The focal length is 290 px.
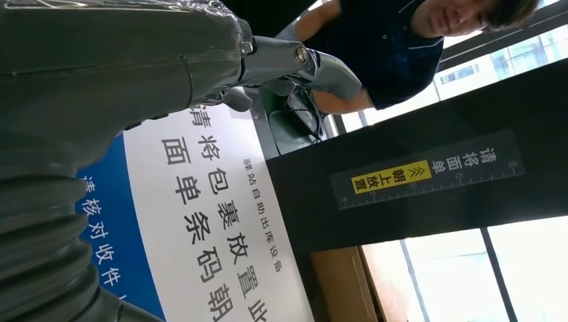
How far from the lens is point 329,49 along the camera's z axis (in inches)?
43.39
